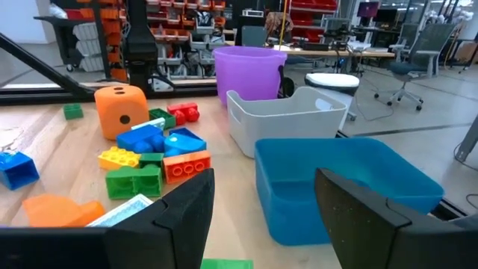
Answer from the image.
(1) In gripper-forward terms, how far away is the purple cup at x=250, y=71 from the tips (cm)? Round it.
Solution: Roughly 44 cm ahead of the tips.
